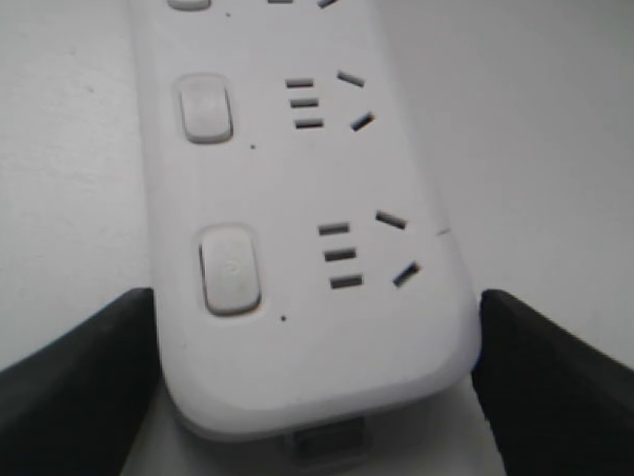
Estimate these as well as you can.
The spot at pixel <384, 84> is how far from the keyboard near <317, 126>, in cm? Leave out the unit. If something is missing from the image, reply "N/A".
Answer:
N/A
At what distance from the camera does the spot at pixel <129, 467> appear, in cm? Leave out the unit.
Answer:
12.3
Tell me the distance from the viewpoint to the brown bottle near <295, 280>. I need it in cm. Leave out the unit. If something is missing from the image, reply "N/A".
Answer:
N/A
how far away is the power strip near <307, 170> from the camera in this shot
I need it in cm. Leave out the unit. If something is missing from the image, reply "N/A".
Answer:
12.4
